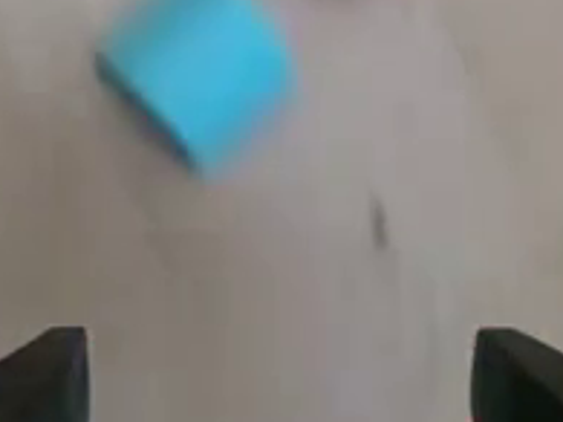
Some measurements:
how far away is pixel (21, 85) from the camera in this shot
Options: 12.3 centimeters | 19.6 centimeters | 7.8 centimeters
19.6 centimeters

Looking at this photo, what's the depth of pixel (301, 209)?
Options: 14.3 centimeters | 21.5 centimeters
21.5 centimeters

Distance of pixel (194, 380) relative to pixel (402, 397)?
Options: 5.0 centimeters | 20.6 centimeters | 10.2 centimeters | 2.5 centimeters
5.0 centimeters

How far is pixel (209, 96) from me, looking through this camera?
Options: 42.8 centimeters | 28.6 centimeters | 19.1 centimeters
19.1 centimeters

